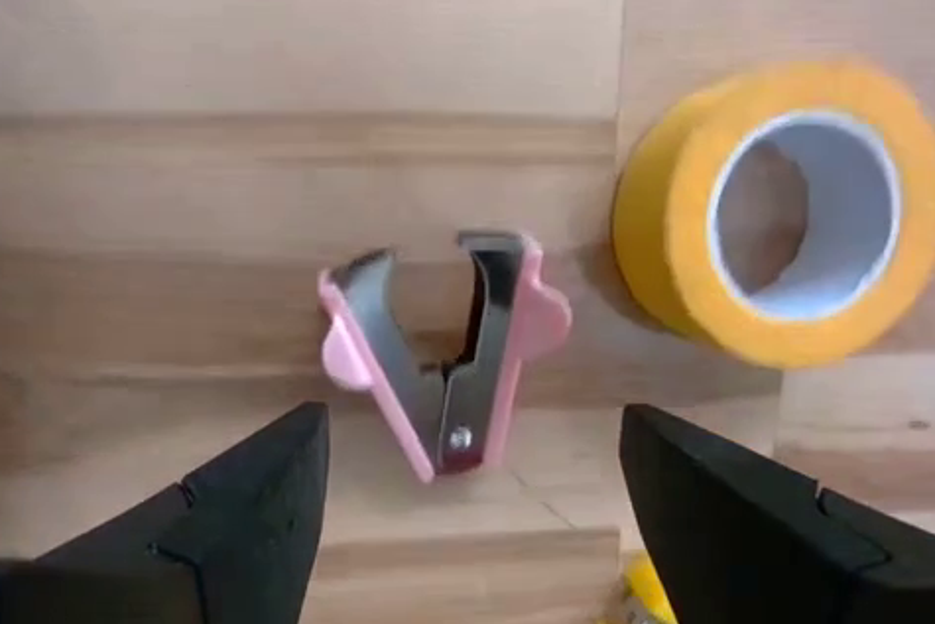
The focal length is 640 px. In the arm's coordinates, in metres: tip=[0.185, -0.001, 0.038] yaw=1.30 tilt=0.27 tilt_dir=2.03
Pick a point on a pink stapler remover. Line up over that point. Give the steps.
Pink stapler remover: pixel (475, 390)
Spot straight below the gripper: (439, 396)
Error right in the image ≈ 0.008 m
Error up in the image ≈ 0.000 m
Image right, in the arm's axes = (cos(yaw), sin(yaw)) = (cos(1.30), sin(1.30)) = (0.267, 0.964)
Image up, in the arm's axes = (-sin(yaw), cos(yaw)) = (-0.964, 0.267)
Move = error right × image right + error up × image up = 0.008 × (0.267, 0.964) + 0.000 × (-0.964, 0.267) = (0.002, 0.008) m
Target = tip + move = (0.185, -0.001) + (0.002, 0.008) = (0.187, 0.007) m
Distance to move = √(0.002² + 0.008²) = 0.008 m
Already lined up (within 0.02 m)? 0.008 < 0.02, so yes
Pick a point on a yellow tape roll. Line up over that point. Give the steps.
Yellow tape roll: pixel (786, 215)
Spot straight below the gripper: (439, 396)
Error right in the image ≈ 0.091 m
Error up in the image ≈ 0.037 m
Image right, in the arm's axes = (cos(yaw), sin(yaw)) = (cos(1.30), sin(1.30)) = (0.267, 0.964)
Image up, in the arm's axes = (-sin(yaw), cos(yaw)) = (-0.964, 0.267)
Move = error right × image right + error up × image up = 0.091 × (0.267, 0.964) + 0.037 × (-0.964, 0.267) = (-0.011, 0.098) m
Target = tip + move = (0.185, -0.001) + (-0.011, 0.098) = (0.174, 0.097) m
Distance to move = √((-0.011)² + 0.098²) = 0.099 m
Already lined up (within 0.02 m)? 0.099 ≥ 0.02, so no
